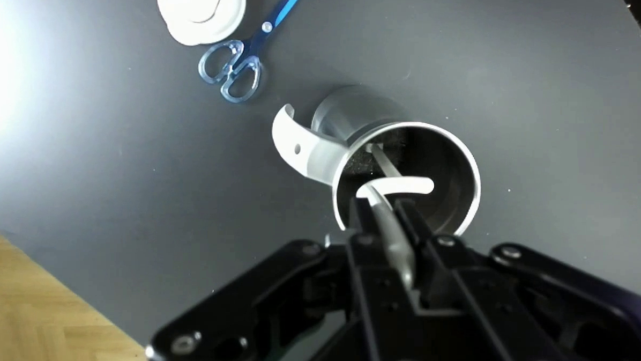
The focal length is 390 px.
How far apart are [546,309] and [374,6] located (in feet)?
1.24

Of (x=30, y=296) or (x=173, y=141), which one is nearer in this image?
(x=173, y=141)

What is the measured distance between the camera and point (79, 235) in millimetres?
471

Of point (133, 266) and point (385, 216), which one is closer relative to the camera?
point (385, 216)

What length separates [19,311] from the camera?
1.33 m

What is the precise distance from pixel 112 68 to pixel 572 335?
45.9 cm

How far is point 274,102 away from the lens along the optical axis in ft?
1.44

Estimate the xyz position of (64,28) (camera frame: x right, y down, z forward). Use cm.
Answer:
(-26.8, -15.9, 40.7)

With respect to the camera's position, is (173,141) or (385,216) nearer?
(385,216)

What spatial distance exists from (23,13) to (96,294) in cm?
33.1

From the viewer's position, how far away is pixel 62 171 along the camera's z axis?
1.471 ft

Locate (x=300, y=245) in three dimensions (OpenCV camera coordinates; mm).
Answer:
(-6, 20, 121)

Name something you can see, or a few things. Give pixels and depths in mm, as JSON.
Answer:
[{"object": "brush", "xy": [392, 233], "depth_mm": 142}]

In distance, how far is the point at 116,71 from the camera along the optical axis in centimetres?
42.1

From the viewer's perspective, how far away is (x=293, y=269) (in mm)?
110

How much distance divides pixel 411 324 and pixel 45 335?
1.70 metres

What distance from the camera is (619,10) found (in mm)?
431

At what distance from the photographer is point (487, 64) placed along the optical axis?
1.444 feet
